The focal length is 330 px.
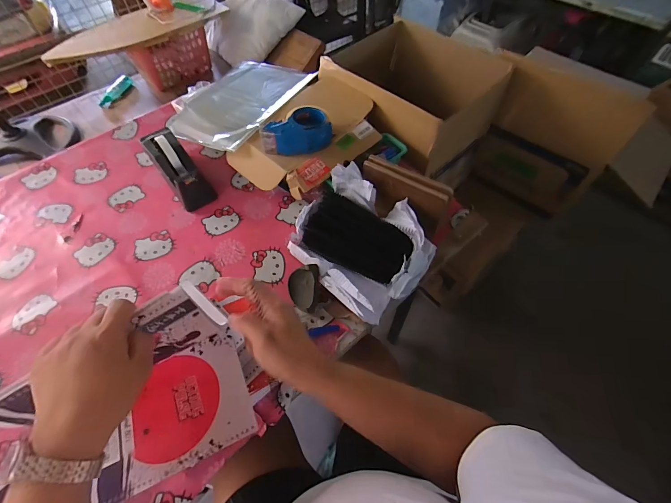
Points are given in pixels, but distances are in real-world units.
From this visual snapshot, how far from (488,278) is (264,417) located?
1.078m

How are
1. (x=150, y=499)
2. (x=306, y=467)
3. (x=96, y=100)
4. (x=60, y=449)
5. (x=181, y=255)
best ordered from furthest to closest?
1. (x=96, y=100)
2. (x=181, y=255)
3. (x=306, y=467)
4. (x=150, y=499)
5. (x=60, y=449)

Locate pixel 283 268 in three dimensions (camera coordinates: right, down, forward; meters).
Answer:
(-0.111, 0.036, 0.700)

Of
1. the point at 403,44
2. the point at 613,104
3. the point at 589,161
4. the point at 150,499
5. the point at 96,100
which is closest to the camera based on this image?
the point at 150,499

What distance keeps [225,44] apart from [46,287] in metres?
1.495

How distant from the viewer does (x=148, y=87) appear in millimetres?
1616

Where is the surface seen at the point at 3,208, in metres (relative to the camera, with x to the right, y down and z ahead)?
(-0.787, -0.102, 0.774)

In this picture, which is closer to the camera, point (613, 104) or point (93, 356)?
point (93, 356)

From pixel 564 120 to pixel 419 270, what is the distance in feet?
2.366

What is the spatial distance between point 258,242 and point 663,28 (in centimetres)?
167.1

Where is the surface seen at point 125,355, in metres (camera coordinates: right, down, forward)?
(-0.187, 0.092, 0.291)

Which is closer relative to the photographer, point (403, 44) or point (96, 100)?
point (403, 44)

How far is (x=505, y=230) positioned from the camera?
1.210 metres

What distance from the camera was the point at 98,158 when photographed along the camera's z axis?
864 millimetres

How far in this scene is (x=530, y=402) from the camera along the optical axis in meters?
1.082

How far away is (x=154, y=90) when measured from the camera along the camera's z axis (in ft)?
5.190

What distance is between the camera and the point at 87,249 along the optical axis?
2.352 ft

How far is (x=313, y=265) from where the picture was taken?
2.062ft

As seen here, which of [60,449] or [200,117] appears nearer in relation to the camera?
[60,449]

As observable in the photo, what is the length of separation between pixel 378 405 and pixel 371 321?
240 millimetres

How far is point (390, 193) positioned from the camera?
0.700m

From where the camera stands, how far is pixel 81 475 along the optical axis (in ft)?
0.825

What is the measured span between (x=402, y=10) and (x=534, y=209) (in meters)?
1.610
